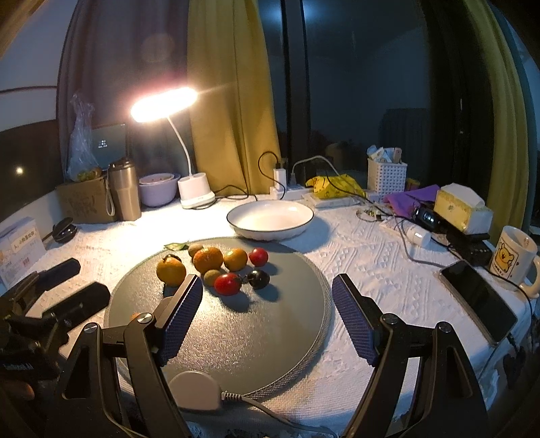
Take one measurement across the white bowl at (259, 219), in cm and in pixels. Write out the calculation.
Physical size ≈ 17.1 cm
Opposite edges: (229, 223), (313, 217)
Apparent size = √((313 - 229)² + (223 - 217)²) = 84 px
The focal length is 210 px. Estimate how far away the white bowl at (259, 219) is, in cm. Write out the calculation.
Distance = focal length × physical size / apparent size = 210 × 17.1 / 84 = 42.8 cm
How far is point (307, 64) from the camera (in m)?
0.518
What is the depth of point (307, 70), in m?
0.526
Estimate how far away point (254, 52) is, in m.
0.422
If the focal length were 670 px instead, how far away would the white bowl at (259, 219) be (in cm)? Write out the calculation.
Distance = focal length × physical size / apparent size = 670 × 17.1 / 84 = 136.4 cm
